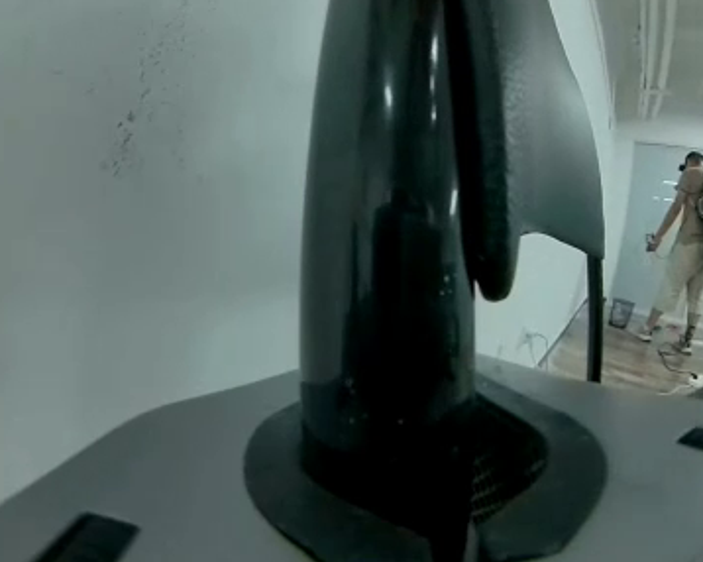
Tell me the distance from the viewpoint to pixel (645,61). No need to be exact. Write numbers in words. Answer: One hundred thirty-four centimetres.
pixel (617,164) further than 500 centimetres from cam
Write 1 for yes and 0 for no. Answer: 0
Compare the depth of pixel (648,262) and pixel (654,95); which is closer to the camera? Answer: Pixel (654,95).
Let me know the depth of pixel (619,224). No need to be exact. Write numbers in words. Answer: Two hundred sixty-nine centimetres.
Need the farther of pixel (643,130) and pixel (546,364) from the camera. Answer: Pixel (643,130).
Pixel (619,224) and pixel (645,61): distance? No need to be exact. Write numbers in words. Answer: One hundred ninety-nine centimetres.
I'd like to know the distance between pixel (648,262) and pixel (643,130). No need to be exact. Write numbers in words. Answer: One hundred sixty-nine centimetres.
